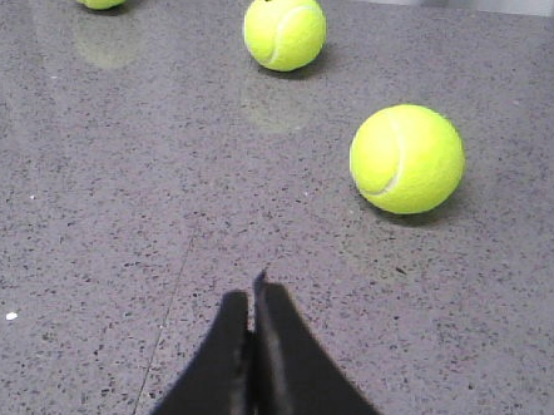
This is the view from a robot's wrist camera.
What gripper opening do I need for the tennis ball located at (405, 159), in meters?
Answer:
Roughly 0.066 m
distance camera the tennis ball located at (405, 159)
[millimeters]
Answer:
Roughly 353 mm
